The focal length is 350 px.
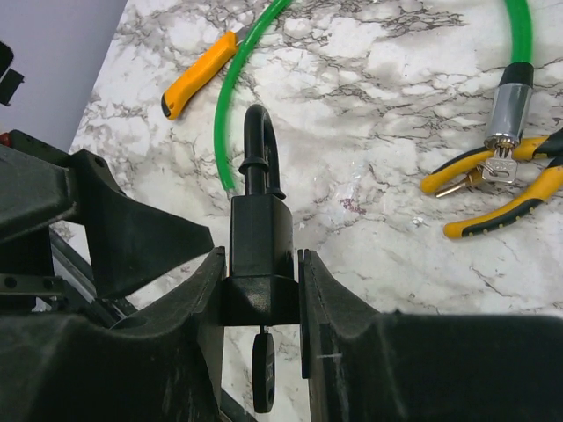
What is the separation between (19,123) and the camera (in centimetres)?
56.3

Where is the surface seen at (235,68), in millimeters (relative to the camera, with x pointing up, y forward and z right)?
(165, 389, -55)

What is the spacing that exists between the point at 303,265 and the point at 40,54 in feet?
2.134

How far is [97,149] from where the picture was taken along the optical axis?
53.5 centimetres

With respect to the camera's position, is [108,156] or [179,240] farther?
[108,156]

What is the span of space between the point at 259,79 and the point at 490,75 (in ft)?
0.737

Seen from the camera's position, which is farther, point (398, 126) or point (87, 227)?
point (398, 126)

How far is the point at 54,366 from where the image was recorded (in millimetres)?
37

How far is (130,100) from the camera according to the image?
51.0 cm

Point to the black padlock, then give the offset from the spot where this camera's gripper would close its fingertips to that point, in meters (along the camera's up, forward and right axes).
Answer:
[259, 232], offset (0.013, -0.024, -0.003)

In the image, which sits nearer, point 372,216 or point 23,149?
point 23,149

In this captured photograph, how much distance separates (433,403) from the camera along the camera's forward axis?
0.035 metres

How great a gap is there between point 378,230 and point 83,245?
440 millimetres

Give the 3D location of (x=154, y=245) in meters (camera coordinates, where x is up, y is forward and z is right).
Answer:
(-0.018, 0.192, -0.072)

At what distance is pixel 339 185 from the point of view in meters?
0.303

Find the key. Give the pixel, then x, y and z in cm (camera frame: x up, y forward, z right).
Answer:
[262, 374], at (-5.8, 12.4, -0.8)

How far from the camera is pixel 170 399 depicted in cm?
6.5

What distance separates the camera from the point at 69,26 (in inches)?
22.46

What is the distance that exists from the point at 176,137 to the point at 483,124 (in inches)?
13.39
